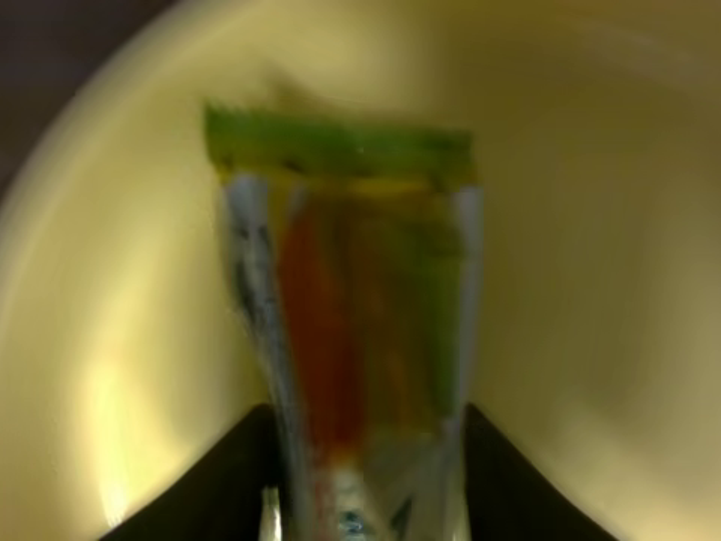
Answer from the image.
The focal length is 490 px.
Query: distance camera the spot at pixel (380, 457)
I need it in cm.
Result: 8 cm
Query: distance camera the spot at pixel (218, 358)
I need it in cm.
Result: 10 cm
Query: distance camera the spot at pixel (700, 134)
I need it in cm.
Result: 9 cm
Query: distance camera the spot at pixel (547, 471)
I need it in cm.
Result: 10 cm
Query: distance camera the spot at pixel (241, 450)
I need it in cm.
Result: 7 cm
Query: distance camera the spot at pixel (51, 412)
I need it in cm.
Result: 9 cm
Query: I want to know how far the spot at pixel (129, 247) is from the camera. I need it in cm.
Result: 10 cm
